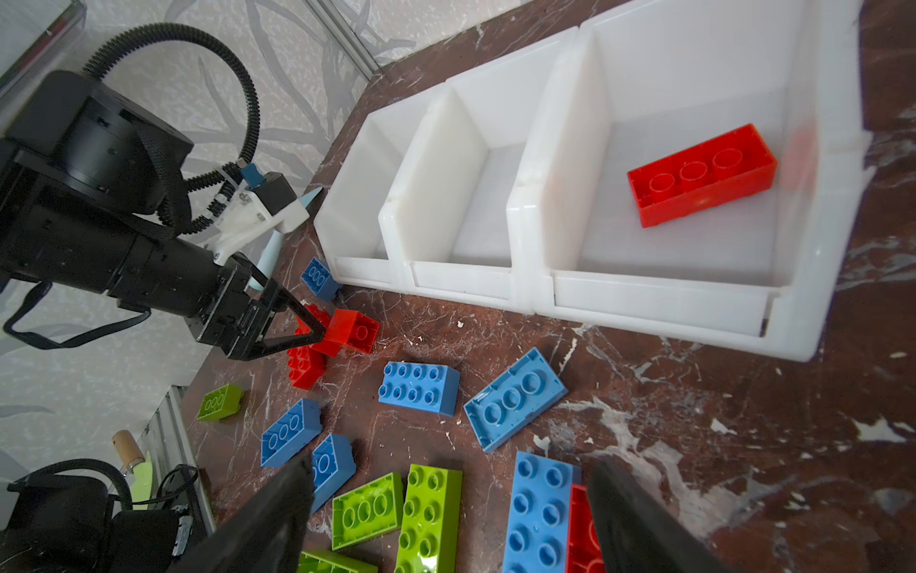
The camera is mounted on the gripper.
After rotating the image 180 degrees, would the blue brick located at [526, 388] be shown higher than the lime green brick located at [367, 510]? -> No
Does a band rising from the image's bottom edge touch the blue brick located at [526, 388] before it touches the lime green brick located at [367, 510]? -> No
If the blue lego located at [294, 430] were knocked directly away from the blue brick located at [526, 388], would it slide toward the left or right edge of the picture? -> Left
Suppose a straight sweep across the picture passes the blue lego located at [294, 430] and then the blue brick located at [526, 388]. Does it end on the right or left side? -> Right
